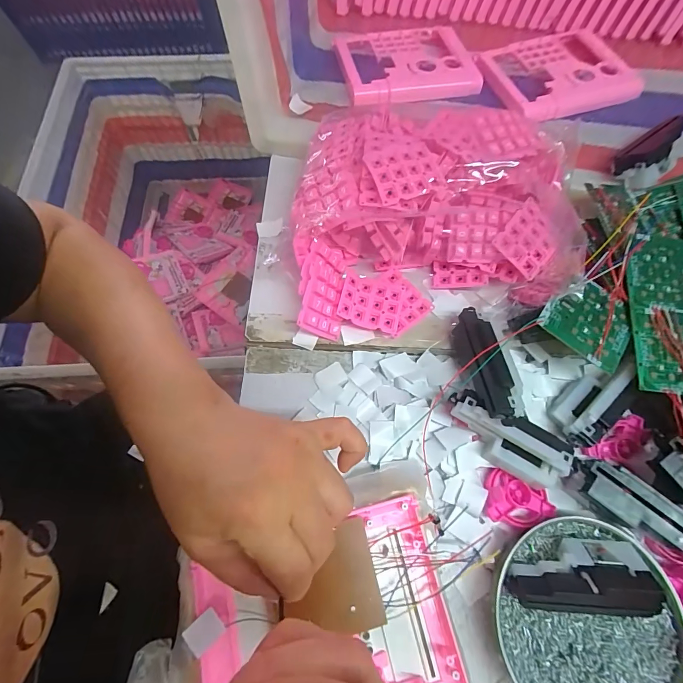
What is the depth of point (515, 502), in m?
0.29
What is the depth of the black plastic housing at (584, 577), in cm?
26.1
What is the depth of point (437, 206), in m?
0.30
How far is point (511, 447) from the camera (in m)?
0.27
